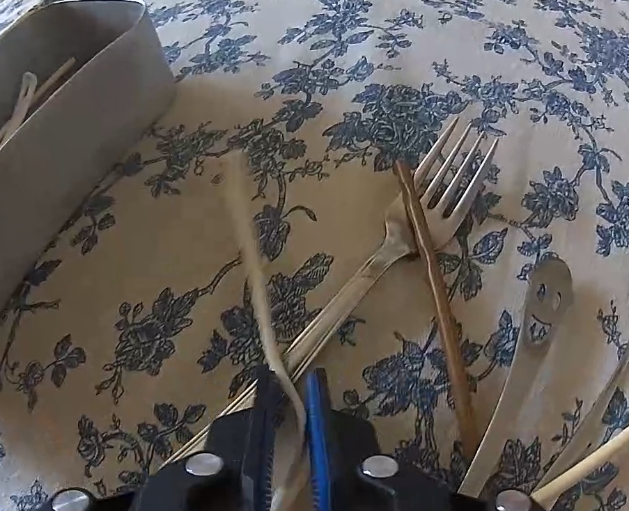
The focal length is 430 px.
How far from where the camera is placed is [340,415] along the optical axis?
0.10m

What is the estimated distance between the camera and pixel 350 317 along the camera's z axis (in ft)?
0.47

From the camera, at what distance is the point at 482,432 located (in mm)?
122

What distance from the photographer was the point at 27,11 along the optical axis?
32.3cm

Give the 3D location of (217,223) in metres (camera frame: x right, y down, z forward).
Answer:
(-0.039, -0.013, 0.168)

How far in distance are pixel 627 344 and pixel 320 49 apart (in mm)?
212

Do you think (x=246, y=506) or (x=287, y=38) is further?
(x=287, y=38)

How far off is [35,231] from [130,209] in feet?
0.15

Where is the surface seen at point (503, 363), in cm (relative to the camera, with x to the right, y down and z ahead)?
(6.4, 3.6, 13.3)

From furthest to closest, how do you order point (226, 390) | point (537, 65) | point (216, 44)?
point (216, 44)
point (537, 65)
point (226, 390)

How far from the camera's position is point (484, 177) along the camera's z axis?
0.17m

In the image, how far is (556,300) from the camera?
0.14 metres

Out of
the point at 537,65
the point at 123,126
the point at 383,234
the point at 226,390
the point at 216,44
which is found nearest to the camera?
the point at 226,390

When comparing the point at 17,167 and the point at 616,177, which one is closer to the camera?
the point at 17,167

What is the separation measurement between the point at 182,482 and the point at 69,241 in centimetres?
14.2

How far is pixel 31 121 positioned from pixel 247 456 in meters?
0.15

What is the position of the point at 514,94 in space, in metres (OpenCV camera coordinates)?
(0.106, -0.086, 0.199)

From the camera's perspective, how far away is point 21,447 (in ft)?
0.41

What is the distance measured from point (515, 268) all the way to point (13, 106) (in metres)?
0.30

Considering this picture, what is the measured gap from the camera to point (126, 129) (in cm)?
18.7

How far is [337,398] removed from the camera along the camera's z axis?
13.1 centimetres

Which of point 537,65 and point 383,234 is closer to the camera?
point 383,234

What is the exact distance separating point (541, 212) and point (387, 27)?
0.490ft
